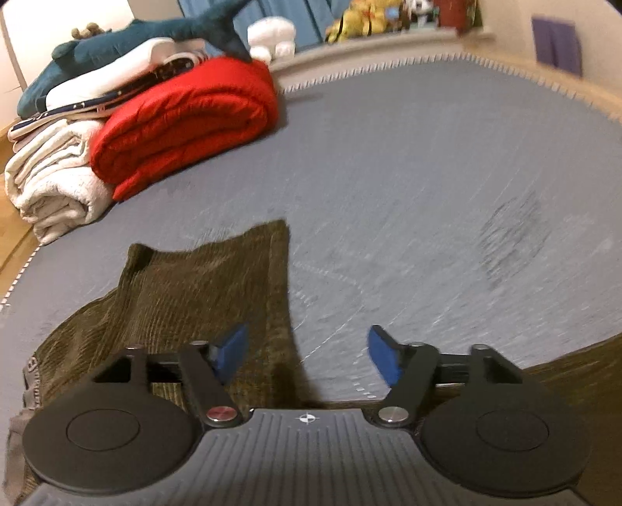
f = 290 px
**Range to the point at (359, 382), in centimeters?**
20.9 cm

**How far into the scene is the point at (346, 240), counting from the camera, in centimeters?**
33.0 cm

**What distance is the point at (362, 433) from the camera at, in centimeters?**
5.2 cm

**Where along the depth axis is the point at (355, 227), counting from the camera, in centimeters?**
34.1 cm

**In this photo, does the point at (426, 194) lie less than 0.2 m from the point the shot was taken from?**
no

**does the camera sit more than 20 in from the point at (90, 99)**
yes

